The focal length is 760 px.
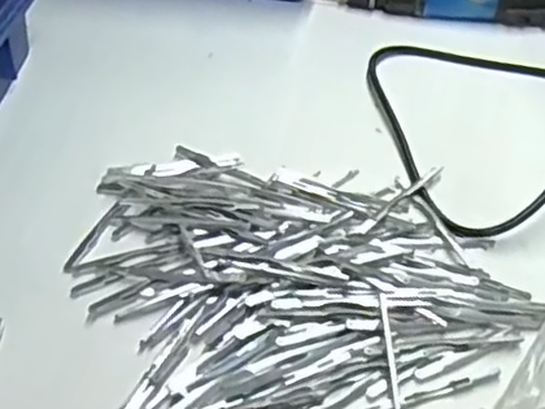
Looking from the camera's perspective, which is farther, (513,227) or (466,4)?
(466,4)

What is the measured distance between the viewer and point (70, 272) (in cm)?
52.4

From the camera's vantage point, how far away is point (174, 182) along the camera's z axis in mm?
579

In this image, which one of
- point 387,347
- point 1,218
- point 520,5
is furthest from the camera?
point 520,5

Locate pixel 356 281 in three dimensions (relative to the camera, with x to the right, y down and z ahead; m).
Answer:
(0.056, 0.051, 0.520)

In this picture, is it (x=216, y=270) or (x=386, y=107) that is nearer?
(x=216, y=270)

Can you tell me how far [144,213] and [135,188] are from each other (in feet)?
0.071

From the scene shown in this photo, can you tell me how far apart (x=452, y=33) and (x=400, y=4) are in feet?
0.195

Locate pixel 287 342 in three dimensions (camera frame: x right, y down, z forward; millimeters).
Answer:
(9, 86, 493)

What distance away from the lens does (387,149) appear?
628mm

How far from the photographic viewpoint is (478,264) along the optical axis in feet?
1.796

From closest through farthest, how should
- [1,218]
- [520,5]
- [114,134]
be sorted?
[1,218] < [114,134] < [520,5]

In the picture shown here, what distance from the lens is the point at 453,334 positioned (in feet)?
1.675

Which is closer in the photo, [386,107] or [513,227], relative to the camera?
[513,227]

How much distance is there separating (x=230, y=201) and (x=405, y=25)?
0.306m

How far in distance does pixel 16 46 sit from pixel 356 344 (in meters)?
0.398

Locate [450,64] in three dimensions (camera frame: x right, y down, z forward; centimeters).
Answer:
(16.8, -13.2, 70.2)

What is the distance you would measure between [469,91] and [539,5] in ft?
0.470

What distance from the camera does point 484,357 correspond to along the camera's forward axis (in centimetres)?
50.1

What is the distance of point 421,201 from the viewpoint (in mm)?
582

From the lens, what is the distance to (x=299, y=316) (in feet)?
1.647

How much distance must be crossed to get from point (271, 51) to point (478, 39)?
0.204m

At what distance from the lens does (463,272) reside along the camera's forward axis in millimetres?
541
